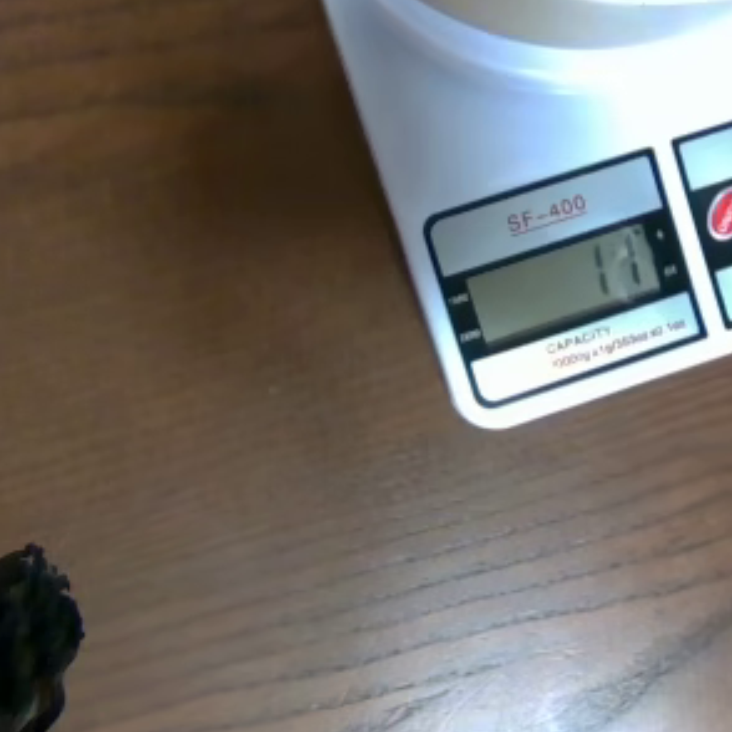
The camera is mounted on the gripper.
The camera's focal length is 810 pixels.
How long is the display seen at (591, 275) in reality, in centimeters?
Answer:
5.1 cm
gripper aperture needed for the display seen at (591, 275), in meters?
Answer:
0.021 m
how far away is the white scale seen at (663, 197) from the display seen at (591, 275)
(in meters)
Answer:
0.029 m
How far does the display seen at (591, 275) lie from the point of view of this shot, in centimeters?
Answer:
22.3 cm
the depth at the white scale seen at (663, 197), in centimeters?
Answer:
22.4 cm
